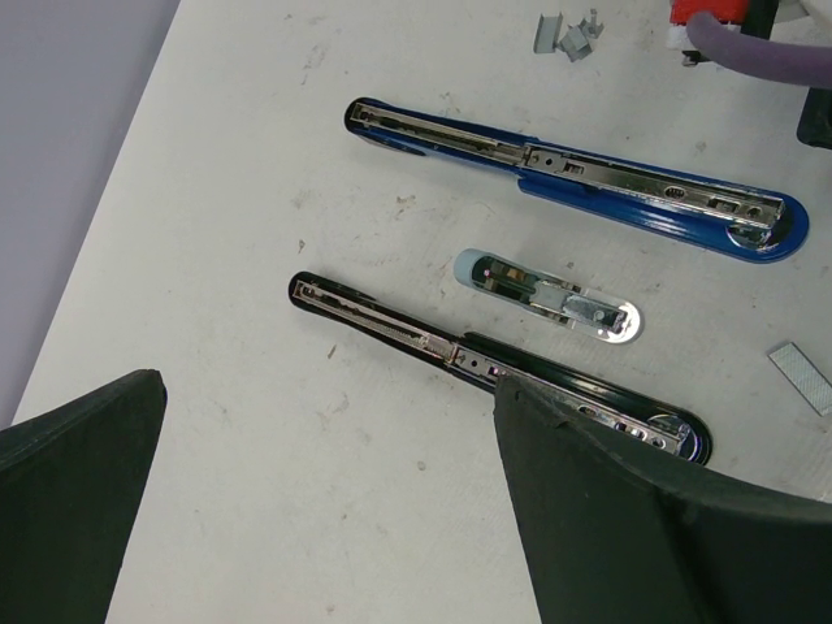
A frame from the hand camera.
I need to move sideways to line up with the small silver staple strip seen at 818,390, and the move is 238 millimeters right.
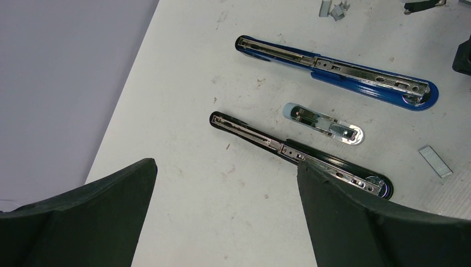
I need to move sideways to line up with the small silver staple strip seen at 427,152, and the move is 229 millimeters right.
